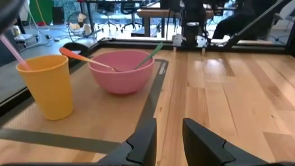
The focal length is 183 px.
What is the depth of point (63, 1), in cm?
461.1
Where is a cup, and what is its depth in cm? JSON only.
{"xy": [47, 85], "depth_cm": 30.5}
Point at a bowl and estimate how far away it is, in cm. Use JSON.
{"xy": [121, 74], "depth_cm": 36.2}
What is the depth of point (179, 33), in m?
0.70
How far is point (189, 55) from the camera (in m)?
0.67
